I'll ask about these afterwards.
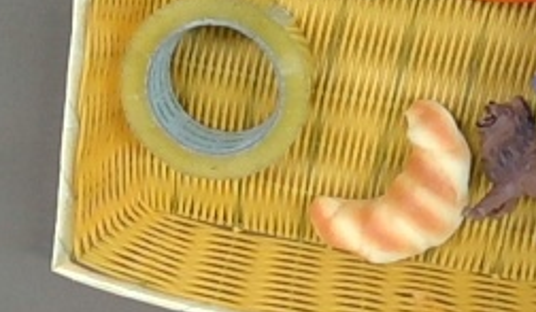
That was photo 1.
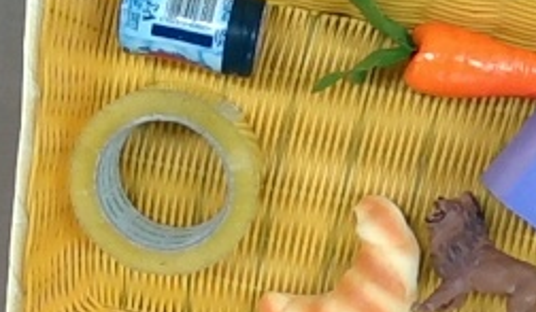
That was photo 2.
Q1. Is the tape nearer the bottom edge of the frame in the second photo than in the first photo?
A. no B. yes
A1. B.

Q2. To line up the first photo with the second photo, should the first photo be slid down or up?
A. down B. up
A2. A.

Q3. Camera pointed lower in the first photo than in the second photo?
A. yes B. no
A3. A.

